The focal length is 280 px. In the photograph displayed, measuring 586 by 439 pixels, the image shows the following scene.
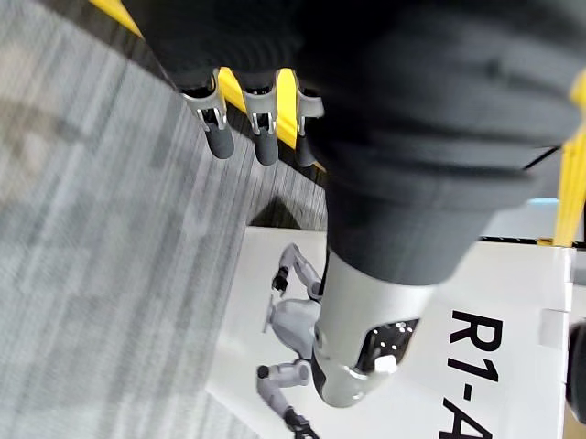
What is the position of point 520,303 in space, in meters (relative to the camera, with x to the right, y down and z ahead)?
(0.298, 0.103, 0.375)

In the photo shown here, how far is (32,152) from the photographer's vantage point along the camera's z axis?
18.01 inches

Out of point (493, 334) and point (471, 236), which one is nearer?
point (471, 236)

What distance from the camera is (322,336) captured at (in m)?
0.114

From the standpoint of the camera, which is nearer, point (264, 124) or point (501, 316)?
point (264, 124)

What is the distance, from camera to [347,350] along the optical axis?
109 millimetres

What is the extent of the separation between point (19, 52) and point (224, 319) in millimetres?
657

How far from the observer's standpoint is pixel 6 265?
434mm

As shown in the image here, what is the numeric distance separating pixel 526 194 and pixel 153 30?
9.8cm

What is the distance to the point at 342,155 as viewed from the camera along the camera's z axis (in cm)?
6.3

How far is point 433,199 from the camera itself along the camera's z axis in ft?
0.199

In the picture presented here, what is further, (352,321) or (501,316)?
(501,316)

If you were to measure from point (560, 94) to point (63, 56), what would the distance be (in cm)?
70.0

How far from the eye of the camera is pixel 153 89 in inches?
23.48

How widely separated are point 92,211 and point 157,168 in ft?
0.506

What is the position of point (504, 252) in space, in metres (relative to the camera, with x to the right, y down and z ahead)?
(0.295, 0.037, 0.401)

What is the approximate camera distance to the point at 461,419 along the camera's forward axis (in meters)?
0.375

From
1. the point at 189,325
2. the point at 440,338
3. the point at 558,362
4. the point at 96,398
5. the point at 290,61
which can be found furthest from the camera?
the point at 189,325

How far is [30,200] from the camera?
0.454 meters

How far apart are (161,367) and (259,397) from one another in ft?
0.774

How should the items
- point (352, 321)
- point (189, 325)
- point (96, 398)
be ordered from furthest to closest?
point (189, 325)
point (96, 398)
point (352, 321)

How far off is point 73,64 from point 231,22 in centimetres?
64.2

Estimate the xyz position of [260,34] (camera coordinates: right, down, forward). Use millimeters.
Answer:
(-10, -44, 63)
